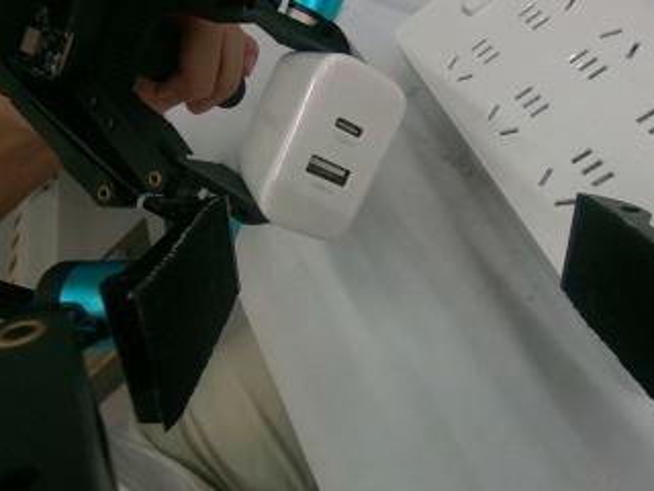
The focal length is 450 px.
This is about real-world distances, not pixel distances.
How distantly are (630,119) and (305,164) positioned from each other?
0.12 m

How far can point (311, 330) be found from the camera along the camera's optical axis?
0.759 ft

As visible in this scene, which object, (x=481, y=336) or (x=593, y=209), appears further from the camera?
(x=481, y=336)

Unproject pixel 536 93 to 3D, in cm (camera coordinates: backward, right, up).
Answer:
(-17.8, 8.7, 6.4)

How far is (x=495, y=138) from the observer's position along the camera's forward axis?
18.0cm

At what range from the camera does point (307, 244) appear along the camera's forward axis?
0.26m

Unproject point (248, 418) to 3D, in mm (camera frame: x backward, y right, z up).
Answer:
(-372, -64, -142)

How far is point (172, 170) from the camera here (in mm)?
153

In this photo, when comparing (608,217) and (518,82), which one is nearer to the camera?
(608,217)

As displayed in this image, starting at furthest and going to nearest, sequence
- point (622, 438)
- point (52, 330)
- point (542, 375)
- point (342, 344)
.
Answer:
1. point (342, 344)
2. point (542, 375)
3. point (622, 438)
4. point (52, 330)

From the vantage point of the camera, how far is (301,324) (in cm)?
23.7

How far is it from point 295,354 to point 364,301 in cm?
4.6

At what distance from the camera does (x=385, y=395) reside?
193 millimetres

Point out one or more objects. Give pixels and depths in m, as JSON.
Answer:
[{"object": "power strip", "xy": [630, 113], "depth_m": 0.151}, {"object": "charger", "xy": [323, 144], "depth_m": 0.119}]

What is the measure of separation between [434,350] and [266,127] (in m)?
0.12

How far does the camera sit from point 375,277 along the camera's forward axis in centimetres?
22.2

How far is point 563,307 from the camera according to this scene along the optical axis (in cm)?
16.5

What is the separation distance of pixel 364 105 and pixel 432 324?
11.1 cm
